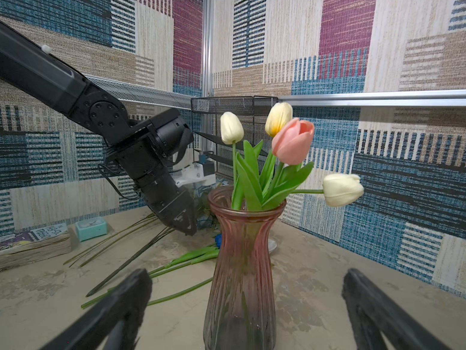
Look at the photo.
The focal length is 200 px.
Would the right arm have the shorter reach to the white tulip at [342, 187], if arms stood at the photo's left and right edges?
yes

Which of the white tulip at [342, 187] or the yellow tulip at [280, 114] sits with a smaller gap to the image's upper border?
the yellow tulip

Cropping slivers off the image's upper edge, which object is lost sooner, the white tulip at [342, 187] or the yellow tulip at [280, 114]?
the yellow tulip

